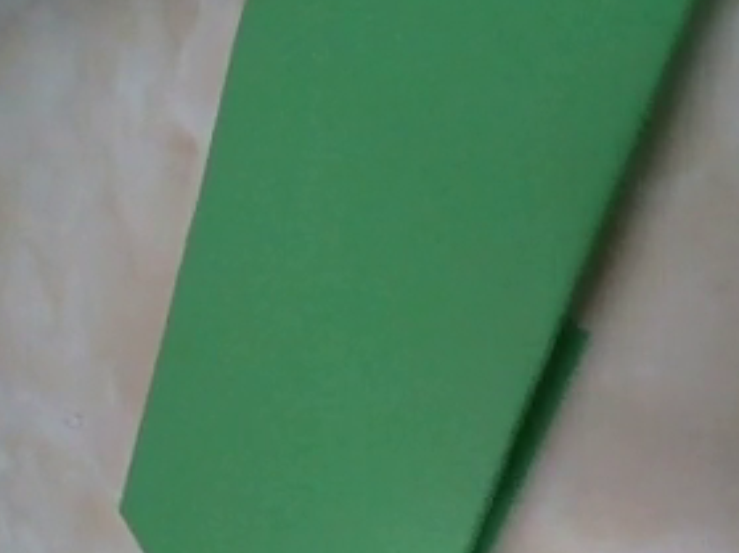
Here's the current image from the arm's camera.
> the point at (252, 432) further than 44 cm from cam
nope
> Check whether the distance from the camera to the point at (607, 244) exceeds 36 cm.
nope
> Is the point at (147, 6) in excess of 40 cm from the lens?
nope
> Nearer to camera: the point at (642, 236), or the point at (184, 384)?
Depth-wise, of the point at (642, 236) and the point at (184, 384), the nearer is the point at (642, 236).
